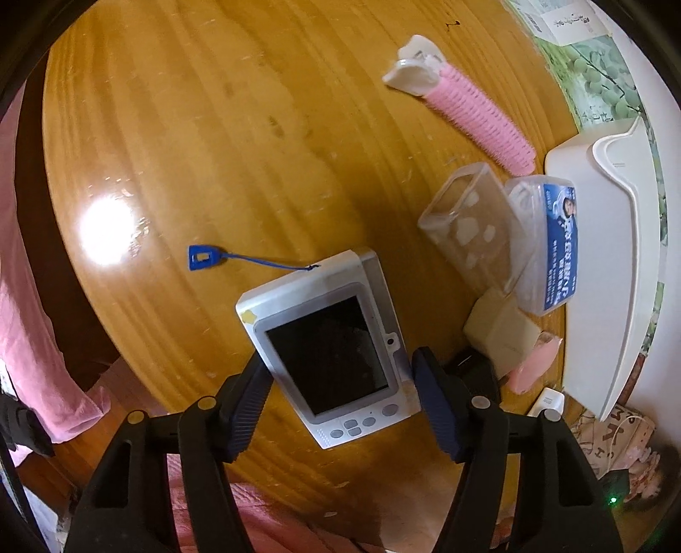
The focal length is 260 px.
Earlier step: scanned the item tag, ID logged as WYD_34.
Q1. The wooden table seen at x=213, y=128 and the point seen at x=481, y=115: distance?
A1. 22.8 centimeters

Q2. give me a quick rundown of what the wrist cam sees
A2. A white handheld device with a dark screen and grey buttons sits between two black gripper fingers, with a blue strap attached to it. To the right are a fuzzy pink cylindrical item with a white end, a clear plastic container with a blue label and a white bin-like object. Pink fabric shows along the left and bottom edges.

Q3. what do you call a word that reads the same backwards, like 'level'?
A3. a palindrome

Q4. How far back from the lens is the point seen at x=481, y=115?
A4. 17.5 centimeters

Q5. How far are point x=494, y=143 and point x=267, y=491 from each other?
A5. 47.4 centimeters

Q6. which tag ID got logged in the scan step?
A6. WYD_34

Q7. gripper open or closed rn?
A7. open, around the device

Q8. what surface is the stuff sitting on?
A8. It's on a glossy, yellowish-brown wooden tabletop with a curved edge.

